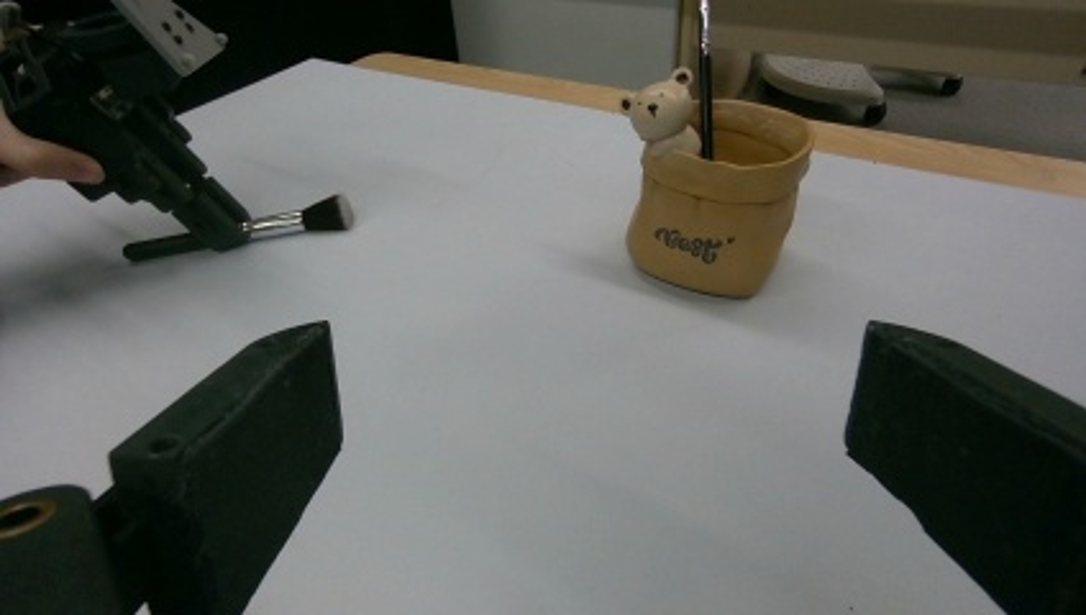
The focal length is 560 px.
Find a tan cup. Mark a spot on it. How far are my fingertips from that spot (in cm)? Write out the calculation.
Where the fingertips would meet: at (585, 339), depth ≈ 11.2 cm
Tan cup: at (713, 211), depth ≈ 25.4 cm
Ahead = object depth - fingertip depth = 25.4 - 11.2 = 14.2 cm
Right of the fingertips ≈ 6.9 cm
Down from the fingertips ≈ -5.0 cm
Distance = √(ahead² + right² + down²) = √(14.2² + 6.9² + (-5.0)²) = 16.6 cm
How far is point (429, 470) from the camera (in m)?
0.227
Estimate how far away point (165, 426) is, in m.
0.062
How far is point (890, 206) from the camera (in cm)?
33.5
